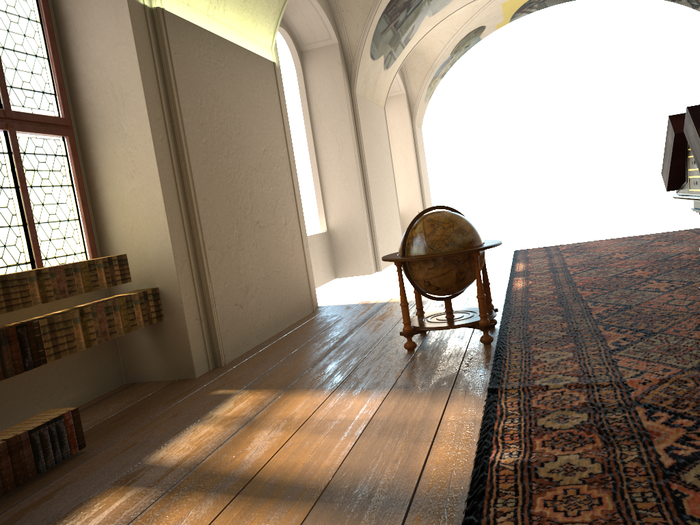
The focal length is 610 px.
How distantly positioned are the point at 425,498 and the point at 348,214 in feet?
36.5

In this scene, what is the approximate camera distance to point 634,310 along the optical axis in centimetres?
646

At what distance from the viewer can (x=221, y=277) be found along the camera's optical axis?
7.13m

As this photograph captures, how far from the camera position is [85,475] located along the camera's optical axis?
4.19m

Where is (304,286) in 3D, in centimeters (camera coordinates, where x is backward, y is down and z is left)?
(-961, 18, 72)

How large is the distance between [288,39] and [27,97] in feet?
27.3

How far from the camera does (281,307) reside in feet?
28.4

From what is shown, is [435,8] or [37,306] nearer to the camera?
[37,306]

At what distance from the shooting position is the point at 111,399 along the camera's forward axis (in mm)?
6166

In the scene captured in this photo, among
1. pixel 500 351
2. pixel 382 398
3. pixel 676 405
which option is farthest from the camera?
pixel 500 351

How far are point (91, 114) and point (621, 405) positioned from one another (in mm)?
5745

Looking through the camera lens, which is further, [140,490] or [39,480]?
[39,480]

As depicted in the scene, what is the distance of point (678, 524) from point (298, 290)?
7.20 meters

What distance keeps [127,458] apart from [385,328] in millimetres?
3900

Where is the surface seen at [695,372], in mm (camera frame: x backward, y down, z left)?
(-4328, 697, -2468)

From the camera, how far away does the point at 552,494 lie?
294 centimetres

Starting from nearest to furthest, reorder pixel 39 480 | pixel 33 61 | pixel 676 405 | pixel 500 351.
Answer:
pixel 676 405 → pixel 39 480 → pixel 500 351 → pixel 33 61

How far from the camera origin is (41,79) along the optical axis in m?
6.09

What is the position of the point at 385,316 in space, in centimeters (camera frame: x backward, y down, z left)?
(-843, 59, -50)

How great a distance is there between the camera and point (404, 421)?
14.1 feet

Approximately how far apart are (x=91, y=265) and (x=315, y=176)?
348 inches

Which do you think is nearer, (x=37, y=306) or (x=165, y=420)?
(x=165, y=420)

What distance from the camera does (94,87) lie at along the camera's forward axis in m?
6.37
